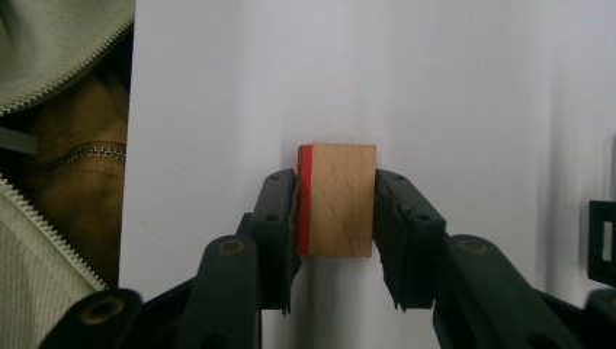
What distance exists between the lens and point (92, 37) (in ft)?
0.52

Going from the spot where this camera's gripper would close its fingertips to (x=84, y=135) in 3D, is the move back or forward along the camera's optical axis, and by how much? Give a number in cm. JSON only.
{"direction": "forward", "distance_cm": 4.2}

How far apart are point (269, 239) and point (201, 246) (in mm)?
58

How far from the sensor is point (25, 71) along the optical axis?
5.71 inches

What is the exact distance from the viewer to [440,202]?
11.3cm

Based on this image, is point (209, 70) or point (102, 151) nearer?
point (209, 70)

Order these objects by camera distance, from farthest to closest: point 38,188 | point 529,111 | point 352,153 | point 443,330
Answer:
point 38,188 → point 529,111 → point 352,153 → point 443,330

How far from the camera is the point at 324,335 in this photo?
0.11 metres

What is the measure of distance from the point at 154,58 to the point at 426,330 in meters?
0.14

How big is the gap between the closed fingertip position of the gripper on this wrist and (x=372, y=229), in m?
0.03

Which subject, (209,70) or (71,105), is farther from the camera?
(71,105)

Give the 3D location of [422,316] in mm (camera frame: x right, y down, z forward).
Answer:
(41, 51, 113)

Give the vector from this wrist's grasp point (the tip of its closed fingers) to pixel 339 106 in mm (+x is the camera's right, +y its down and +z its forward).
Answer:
(3, -31, 1)

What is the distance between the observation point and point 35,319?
0.13 metres

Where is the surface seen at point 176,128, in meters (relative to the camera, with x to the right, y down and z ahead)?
(-0.048, -0.017, 0.115)

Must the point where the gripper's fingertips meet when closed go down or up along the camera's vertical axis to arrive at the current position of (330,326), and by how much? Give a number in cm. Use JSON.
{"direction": "down", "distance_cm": 4.9}

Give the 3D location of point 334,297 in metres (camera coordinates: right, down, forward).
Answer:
(0.010, 0.045, 0.114)

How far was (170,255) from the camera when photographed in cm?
11.5

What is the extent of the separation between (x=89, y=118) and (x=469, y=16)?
0.17m

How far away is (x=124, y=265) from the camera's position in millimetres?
114

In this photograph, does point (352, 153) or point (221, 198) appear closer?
point (352, 153)

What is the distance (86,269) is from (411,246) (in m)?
0.13

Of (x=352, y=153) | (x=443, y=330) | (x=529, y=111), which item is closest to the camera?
(x=443, y=330)

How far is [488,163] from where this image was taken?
112mm

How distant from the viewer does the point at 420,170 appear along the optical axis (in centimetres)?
11.3

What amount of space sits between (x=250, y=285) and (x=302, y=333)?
0.07 metres

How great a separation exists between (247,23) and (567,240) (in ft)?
0.45
